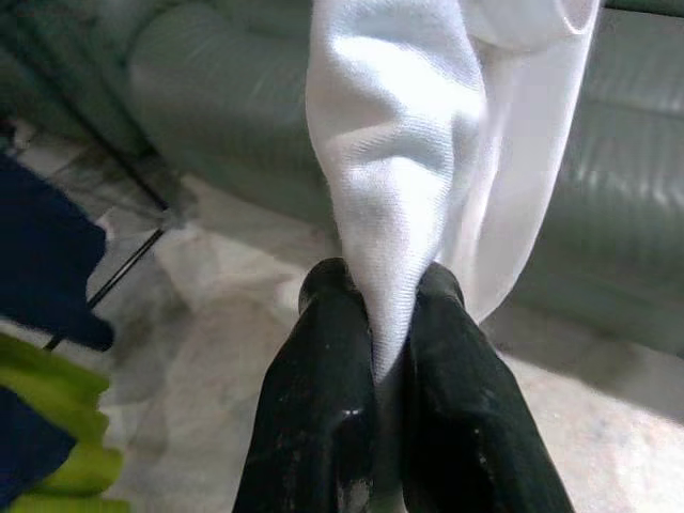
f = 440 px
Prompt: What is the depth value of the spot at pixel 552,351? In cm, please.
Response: 83.1 centimetres or so.

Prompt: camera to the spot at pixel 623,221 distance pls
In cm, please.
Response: 52.5 centimetres from the camera.

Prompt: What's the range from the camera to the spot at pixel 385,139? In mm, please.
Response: Somewhere near 68 millimetres.

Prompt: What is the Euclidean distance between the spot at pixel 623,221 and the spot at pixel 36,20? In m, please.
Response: It's about 1.063 metres.

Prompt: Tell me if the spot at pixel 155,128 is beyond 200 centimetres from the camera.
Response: No.

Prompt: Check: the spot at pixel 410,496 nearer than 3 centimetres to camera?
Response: No.

